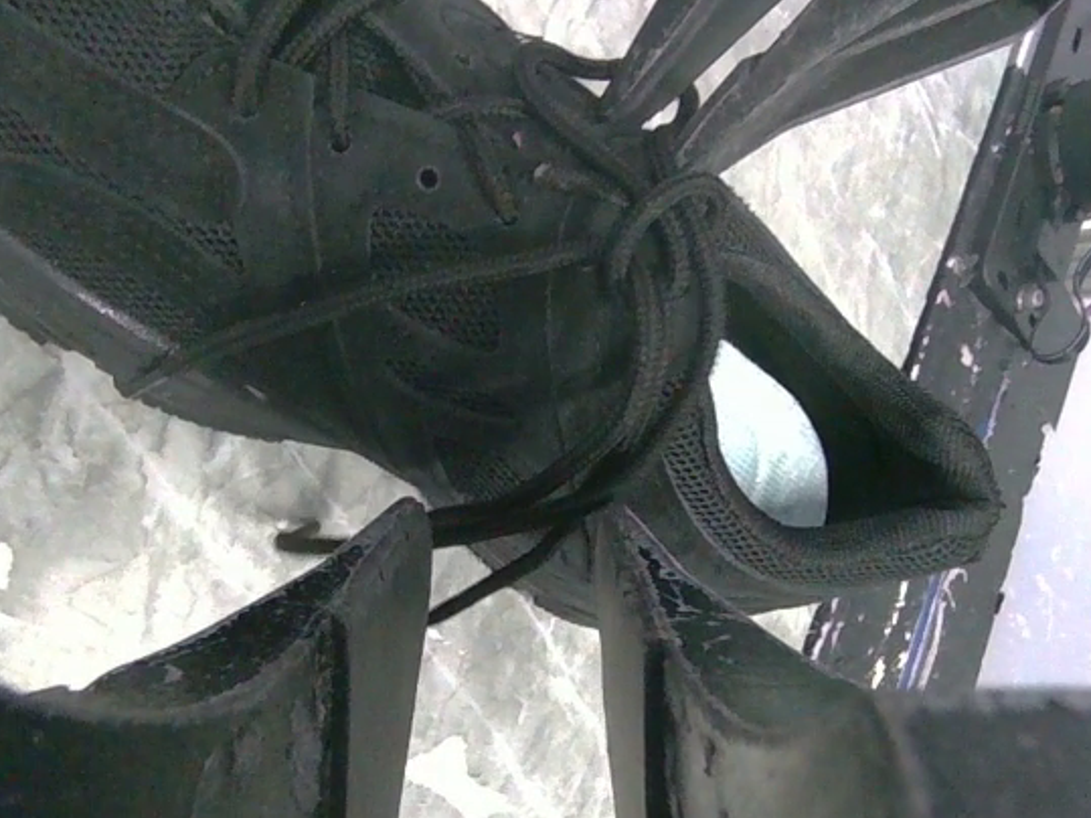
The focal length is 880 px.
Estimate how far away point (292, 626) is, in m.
0.091
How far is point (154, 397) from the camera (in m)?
0.186
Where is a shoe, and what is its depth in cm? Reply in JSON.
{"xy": [284, 189], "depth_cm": 14.5}
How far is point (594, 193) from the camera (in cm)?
14.7
